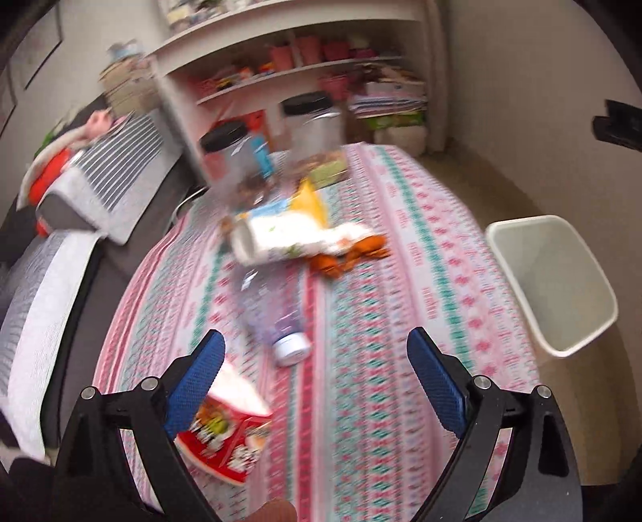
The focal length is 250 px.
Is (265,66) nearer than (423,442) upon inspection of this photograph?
No

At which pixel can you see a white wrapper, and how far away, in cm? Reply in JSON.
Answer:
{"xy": [281, 237], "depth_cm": 25.7}

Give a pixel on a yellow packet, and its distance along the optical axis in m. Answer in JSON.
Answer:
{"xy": [309, 200], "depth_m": 0.339}

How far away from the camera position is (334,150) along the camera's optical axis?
396 millimetres

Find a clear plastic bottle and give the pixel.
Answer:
(273, 317)

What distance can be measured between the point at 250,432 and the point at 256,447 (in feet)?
0.061

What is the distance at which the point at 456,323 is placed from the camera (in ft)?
0.755

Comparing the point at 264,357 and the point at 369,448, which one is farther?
the point at 264,357

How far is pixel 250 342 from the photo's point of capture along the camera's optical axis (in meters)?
0.269

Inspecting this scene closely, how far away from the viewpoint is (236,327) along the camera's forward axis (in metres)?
0.285

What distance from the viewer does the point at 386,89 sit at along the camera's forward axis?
741 millimetres

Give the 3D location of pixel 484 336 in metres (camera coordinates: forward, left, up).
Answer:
(0.211, -0.178, -0.075)

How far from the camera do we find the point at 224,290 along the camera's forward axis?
0.327m

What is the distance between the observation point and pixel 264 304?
0.299 meters

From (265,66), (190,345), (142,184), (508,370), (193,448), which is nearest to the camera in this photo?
(193,448)

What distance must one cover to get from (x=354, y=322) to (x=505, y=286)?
7.65 inches

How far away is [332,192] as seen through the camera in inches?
16.39

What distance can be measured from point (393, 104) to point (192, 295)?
3.049ft

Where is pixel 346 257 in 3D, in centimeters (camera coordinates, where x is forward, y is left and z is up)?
(30.4, -3.7, 1.0)

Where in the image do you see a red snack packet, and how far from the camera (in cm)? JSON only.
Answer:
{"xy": [224, 438], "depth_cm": 16.2}

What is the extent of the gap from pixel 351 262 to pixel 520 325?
22.4 centimetres
